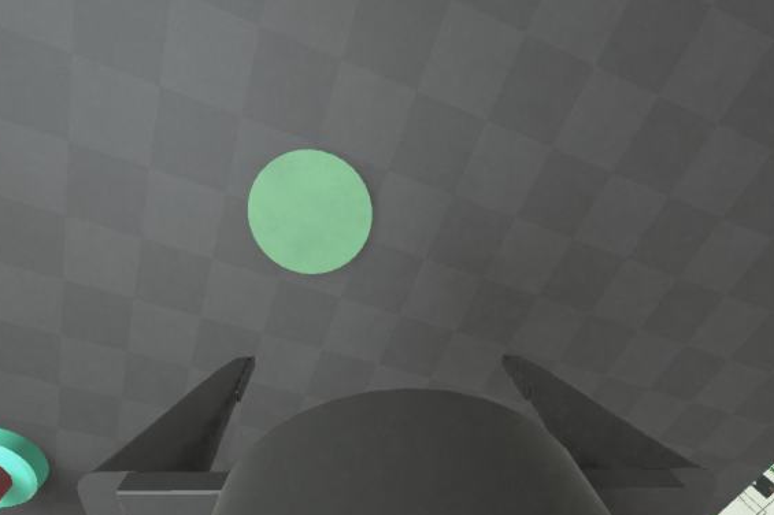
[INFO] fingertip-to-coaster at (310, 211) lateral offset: Left: 1.6 inches.
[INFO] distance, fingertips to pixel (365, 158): 7.2 inches.
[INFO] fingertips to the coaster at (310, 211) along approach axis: 6.5 inches.
